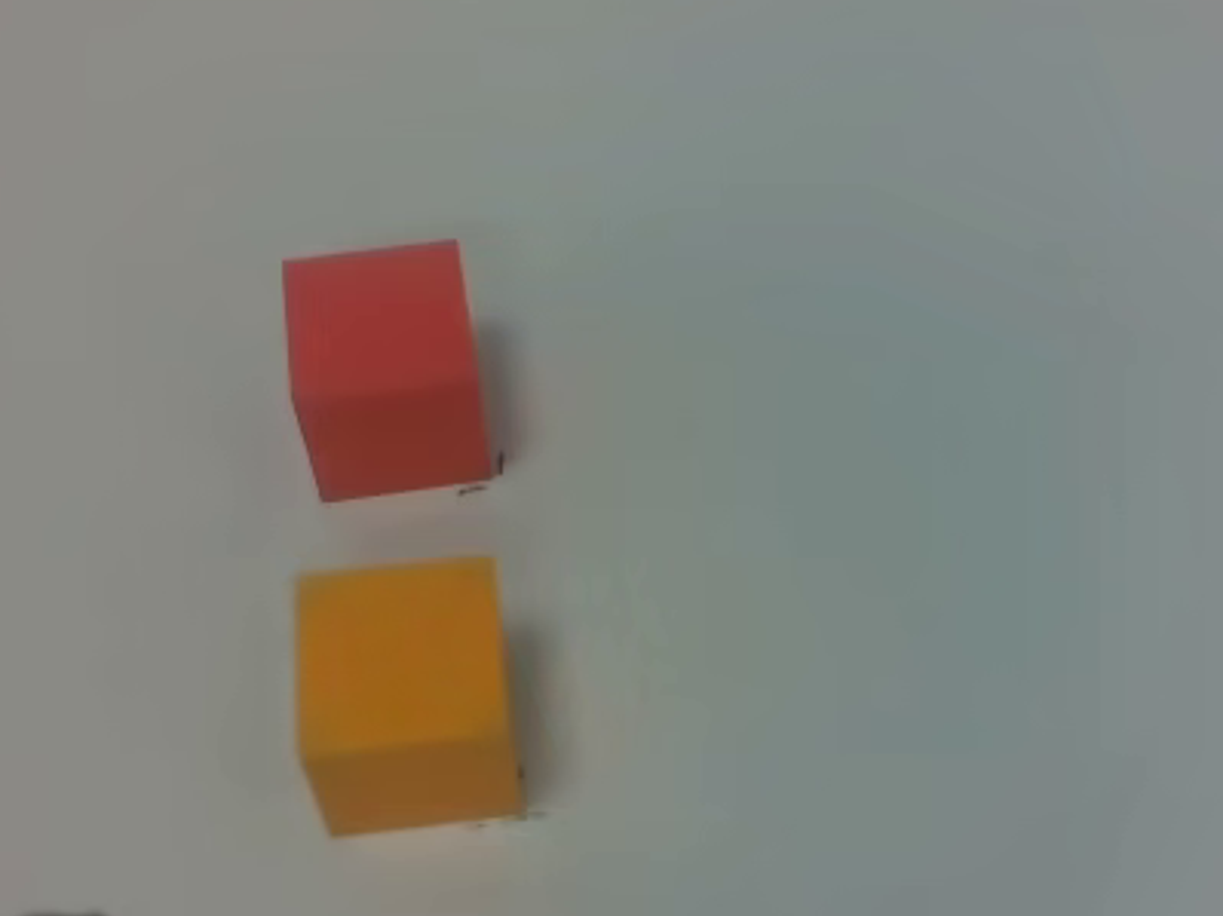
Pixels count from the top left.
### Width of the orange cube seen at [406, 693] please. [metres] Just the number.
0.040

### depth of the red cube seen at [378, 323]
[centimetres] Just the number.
40.3

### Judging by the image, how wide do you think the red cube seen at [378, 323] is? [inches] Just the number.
1.5

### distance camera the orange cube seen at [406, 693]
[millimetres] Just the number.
354

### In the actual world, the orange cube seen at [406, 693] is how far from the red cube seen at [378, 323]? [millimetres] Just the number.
92

